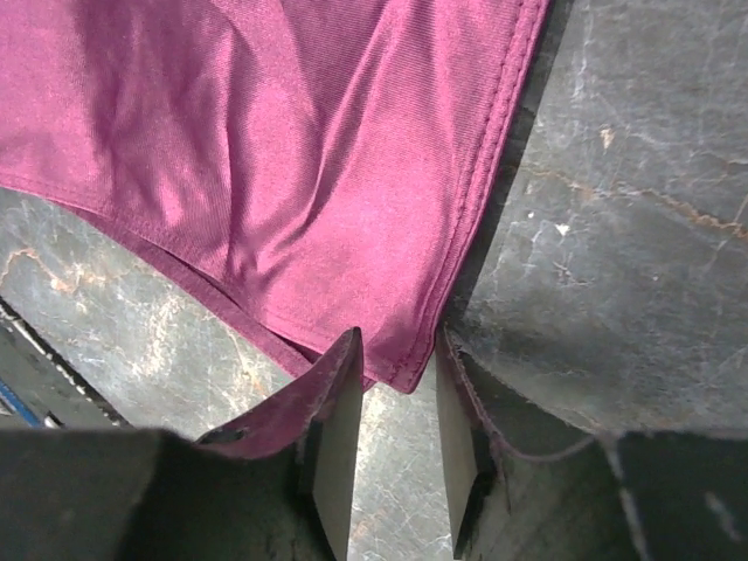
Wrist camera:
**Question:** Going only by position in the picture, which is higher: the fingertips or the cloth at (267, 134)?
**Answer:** The cloth at (267, 134).

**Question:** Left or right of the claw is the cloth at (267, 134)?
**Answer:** Left.

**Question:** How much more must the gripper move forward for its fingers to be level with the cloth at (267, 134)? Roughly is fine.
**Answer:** Approx. 60 mm.

